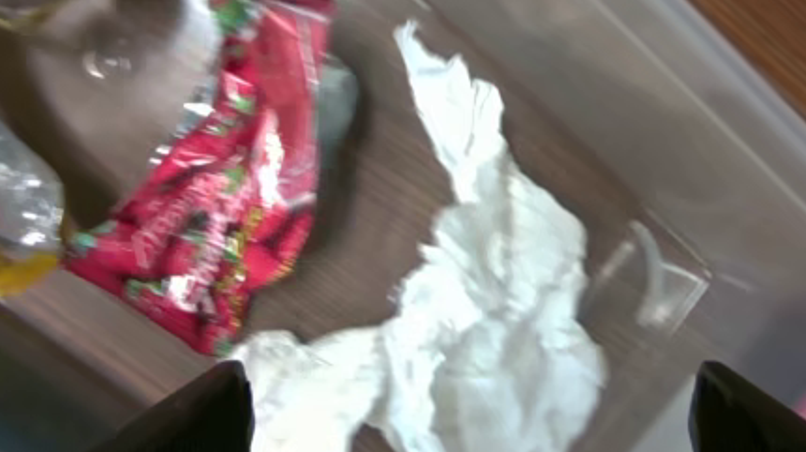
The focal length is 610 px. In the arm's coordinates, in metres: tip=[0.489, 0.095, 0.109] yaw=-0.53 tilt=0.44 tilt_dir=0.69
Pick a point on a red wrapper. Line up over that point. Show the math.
Red wrapper: at (199, 241)
Spot straight below the gripper: (429, 283)
Gap right in the image ≈ -0.068 m
Gap up in the image ≈ 0.010 m
Image right, in the arm's axes = (cos(yaw), sin(yaw)) = (cos(-0.53), sin(-0.53)) = (0.863, -0.506)
Image up, in the arm's axes = (-sin(yaw), cos(yaw)) = (0.506, 0.863)
Move = gap right * image right + gap up * image up = -0.068 * (0.863, -0.506) + 0.010 * (0.506, 0.863) = (-0.054, 0.043) m
Goal = tip + move = (0.489, 0.095) + (-0.054, 0.043) = (0.435, 0.138) m
Distance to move = sqrt((-0.054)^2 + 0.043^2) = 0.069 m
Lined up to begin with (within 0.02 m)? 0.069 >= 0.02, so no
